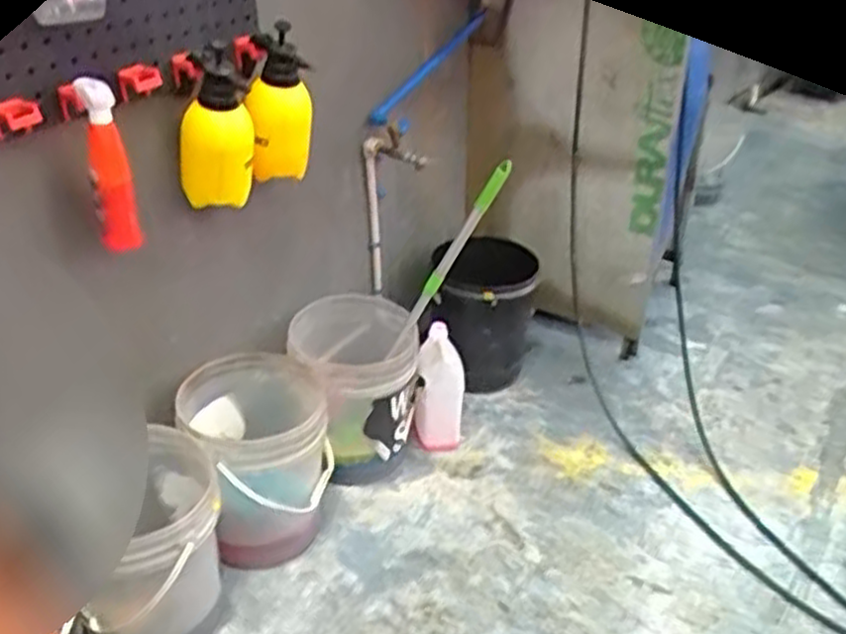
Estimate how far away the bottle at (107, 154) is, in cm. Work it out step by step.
Edge pixels: (90, 77), (124, 252)
Actual size ≈ 29.1 cm
Size in pixels = √((124 - 90)² + (252 - 77)²) = 178 px
Focal length ≈ 790 px
Distance = focal length · actual size / size in pixels = 790 · 29.1 / 178 = 129.2 cm
